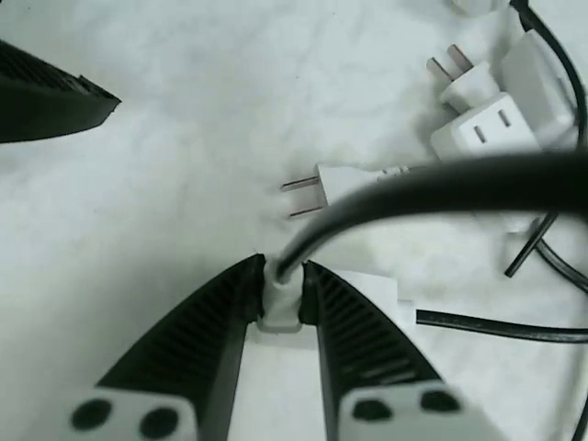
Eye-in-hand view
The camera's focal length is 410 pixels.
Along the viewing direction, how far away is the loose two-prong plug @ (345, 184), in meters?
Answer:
about 0.165 m
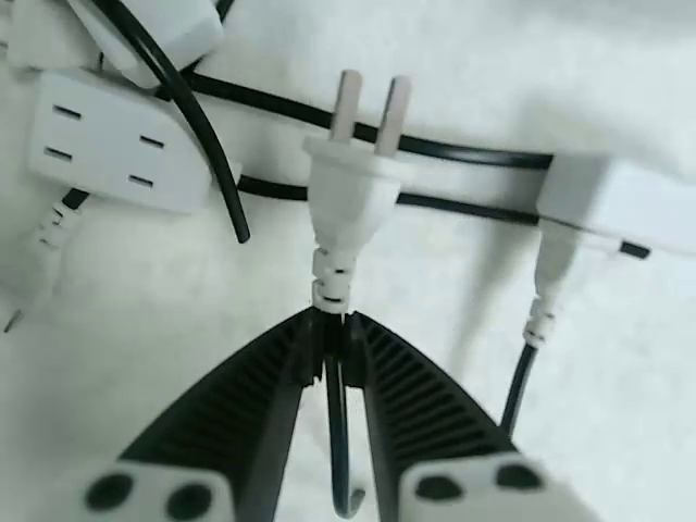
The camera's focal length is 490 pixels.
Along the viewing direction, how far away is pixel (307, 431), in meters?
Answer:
about 0.188 m
